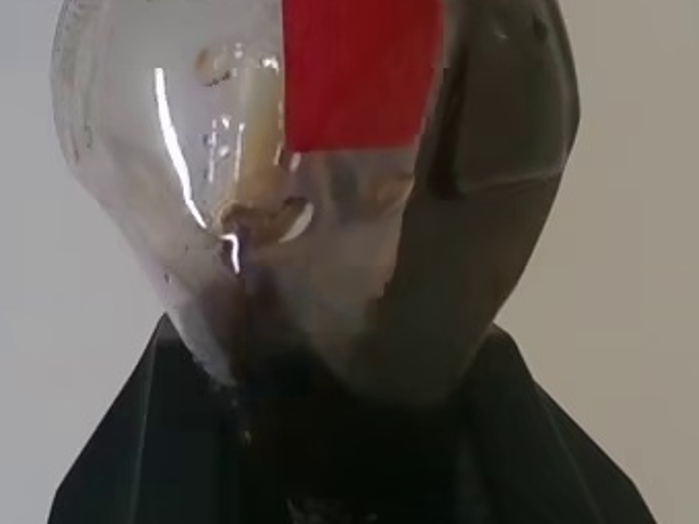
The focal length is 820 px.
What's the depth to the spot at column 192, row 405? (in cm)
Around 6.8 centimeters.
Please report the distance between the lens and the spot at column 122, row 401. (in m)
Around 0.068 meters.
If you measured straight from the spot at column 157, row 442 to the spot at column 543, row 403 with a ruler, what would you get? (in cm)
Around 3.3 centimeters.
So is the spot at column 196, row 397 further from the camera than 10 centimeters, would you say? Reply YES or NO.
NO.
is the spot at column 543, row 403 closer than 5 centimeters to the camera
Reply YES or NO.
NO.
